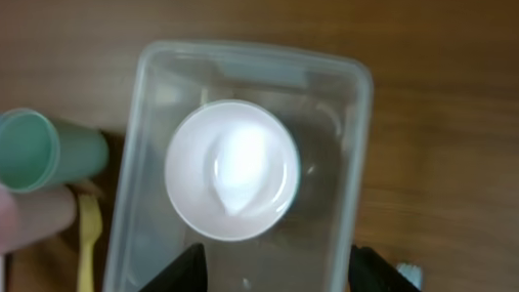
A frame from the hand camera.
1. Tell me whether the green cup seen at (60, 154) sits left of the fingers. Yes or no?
Yes.
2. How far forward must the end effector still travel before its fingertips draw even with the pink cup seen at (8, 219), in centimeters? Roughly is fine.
17
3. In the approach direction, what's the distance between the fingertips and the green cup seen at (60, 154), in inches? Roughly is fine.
7
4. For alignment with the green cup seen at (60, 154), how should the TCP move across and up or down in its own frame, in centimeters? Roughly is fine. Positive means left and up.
[20, -6]
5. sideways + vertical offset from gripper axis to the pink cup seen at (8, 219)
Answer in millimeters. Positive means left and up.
[258, -125]
